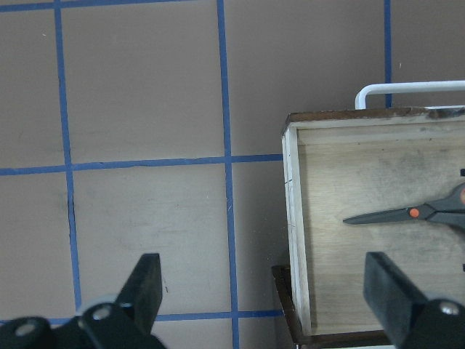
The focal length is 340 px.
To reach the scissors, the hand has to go right.
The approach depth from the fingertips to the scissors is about 23 centimeters.
